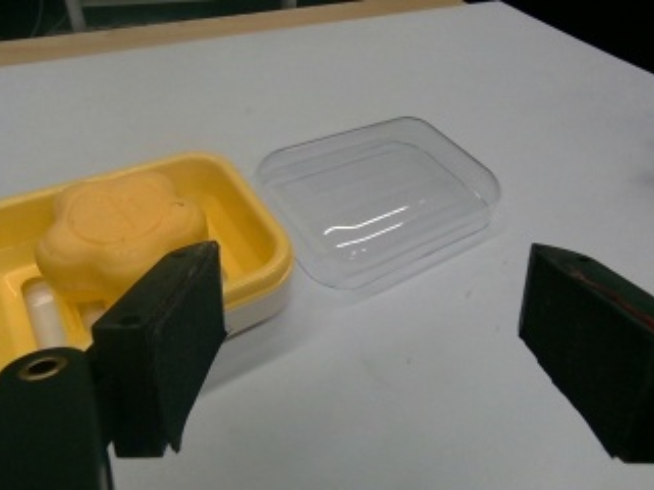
How far away from the viewer does the spot at (x=252, y=468) sit (centimeters)?
16.0 cm

Say which is more distant from the camera: the spot at (x=31, y=213) or the spot at (x=219, y=105).
the spot at (x=219, y=105)

Of the two, the spot at (x=507, y=413) and the spot at (x=344, y=190), which one is farther back?
the spot at (x=344, y=190)

distance from camera to the spot at (x=419, y=54) (centimeters)?
42.5 cm

